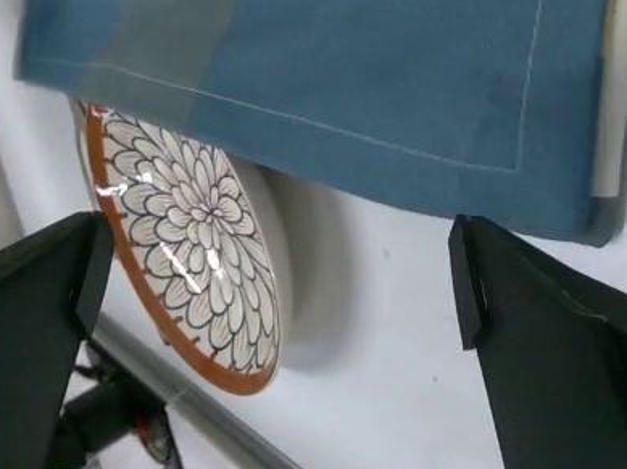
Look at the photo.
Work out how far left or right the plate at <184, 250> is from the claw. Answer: left: 7.6 centimetres
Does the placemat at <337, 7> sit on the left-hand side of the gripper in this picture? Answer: no
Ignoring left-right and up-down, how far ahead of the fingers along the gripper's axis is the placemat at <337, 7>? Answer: about 12.6 centimetres
